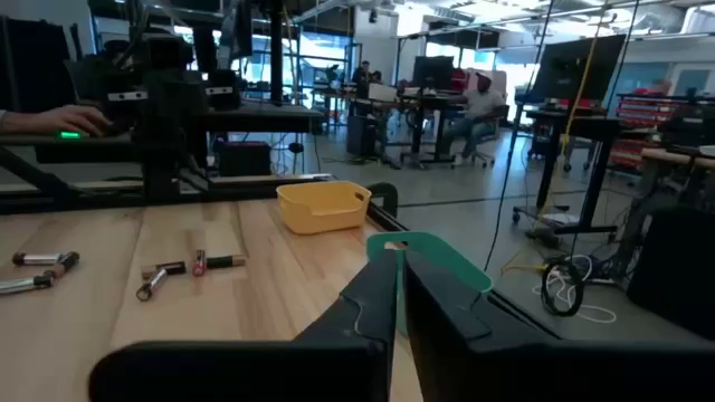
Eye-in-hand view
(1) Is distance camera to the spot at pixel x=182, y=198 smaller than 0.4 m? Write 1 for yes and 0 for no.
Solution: 0
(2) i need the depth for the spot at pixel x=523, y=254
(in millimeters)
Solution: The spot at pixel x=523, y=254 sits about 2614 mm away.
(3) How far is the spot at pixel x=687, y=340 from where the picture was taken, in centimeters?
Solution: Around 176.0 cm.
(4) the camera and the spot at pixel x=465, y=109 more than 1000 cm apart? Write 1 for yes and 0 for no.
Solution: 0
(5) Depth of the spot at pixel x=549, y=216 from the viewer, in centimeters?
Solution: About 306.0 cm from the camera.
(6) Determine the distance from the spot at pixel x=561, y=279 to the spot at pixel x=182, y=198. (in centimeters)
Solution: roughly 213.7 cm
